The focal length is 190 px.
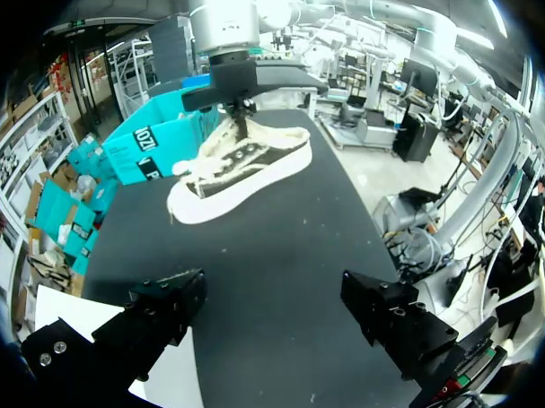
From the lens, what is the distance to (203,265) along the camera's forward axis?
31.1 cm

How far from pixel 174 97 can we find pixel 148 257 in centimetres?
65.4

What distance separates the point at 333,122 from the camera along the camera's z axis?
7.185 feet

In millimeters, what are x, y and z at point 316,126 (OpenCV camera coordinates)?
(167, -294, 667)

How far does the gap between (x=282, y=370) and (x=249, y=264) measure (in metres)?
0.189

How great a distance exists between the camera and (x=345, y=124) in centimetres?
212.4

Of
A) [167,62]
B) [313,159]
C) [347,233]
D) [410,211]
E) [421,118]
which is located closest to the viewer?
[347,233]

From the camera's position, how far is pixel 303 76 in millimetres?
1445

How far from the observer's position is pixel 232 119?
0.269m

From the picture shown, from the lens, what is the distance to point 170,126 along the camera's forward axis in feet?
1.207

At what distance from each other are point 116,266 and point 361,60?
14.015ft

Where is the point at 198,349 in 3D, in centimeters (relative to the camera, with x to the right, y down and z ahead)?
(-11.4, 22.3, 21.2)

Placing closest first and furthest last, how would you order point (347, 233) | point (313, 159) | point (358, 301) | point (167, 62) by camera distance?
point (358, 301)
point (347, 233)
point (313, 159)
point (167, 62)

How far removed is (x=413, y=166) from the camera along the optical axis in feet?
5.912

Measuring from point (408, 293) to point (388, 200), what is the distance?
3.710ft

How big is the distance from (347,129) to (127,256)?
2372mm

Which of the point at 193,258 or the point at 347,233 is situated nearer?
the point at 193,258

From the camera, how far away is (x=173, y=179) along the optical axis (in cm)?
46.4

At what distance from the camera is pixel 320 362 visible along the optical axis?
20.1 centimetres

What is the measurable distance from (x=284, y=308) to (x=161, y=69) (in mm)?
1840

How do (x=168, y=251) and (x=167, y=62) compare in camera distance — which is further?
(x=167, y=62)

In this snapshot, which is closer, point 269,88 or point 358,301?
point 358,301

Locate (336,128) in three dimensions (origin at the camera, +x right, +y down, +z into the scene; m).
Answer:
(0.767, -0.913, 2.076)
